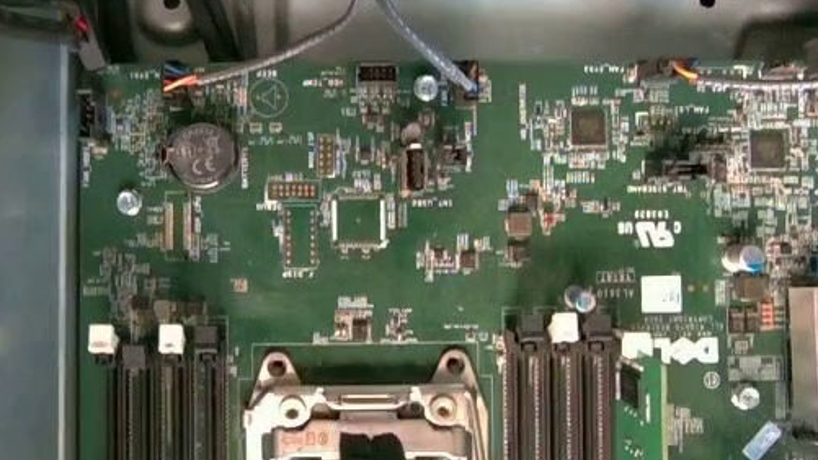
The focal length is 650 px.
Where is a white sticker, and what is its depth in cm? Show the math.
Location: (658, 291)
Edge pixels: (640, 295), (681, 295)
Apparent size = 681 - 640 = 41 px
Physical size: about 1.3 cm
Distance from the camera = focal length * physical size / apparent size = 650 * 1.3 / 41 = 20.6 cm
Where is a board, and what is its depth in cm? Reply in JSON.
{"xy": [346, 250], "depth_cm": 20.5}
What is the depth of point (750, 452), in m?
0.203
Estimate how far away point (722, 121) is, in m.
0.207
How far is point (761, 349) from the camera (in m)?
0.205
